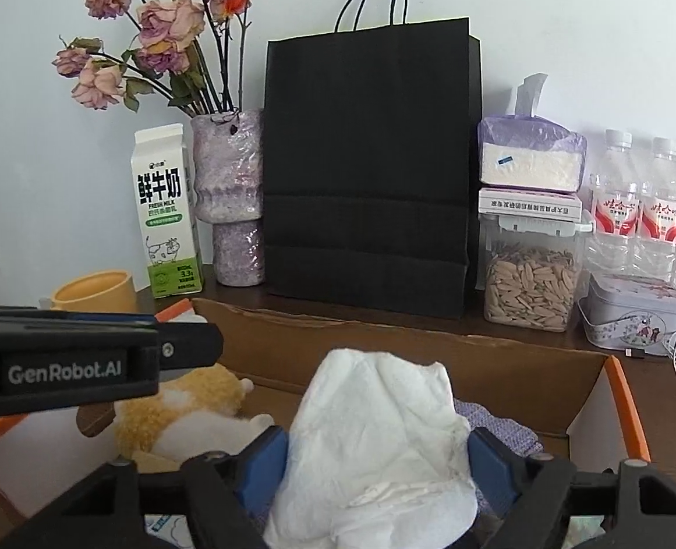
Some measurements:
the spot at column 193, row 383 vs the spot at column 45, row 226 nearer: the spot at column 193, row 383
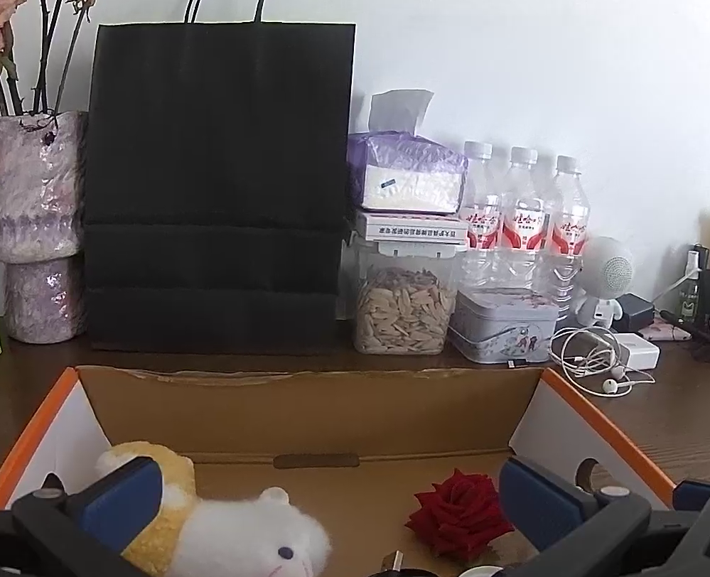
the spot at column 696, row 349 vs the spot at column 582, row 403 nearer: the spot at column 582, row 403
